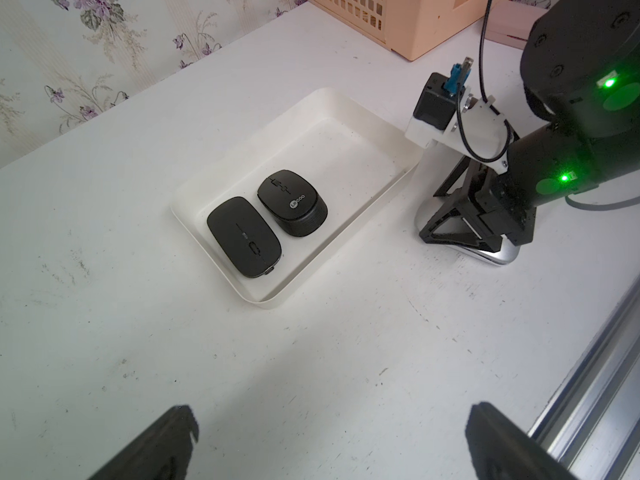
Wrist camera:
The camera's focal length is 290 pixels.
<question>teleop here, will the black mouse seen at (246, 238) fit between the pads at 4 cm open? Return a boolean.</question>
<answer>False</answer>
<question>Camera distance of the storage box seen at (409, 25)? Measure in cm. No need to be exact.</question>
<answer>45 cm</answer>
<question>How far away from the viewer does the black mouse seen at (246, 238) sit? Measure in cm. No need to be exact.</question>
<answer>33 cm</answer>
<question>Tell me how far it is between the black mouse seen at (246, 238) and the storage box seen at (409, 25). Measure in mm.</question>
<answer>406 mm</answer>
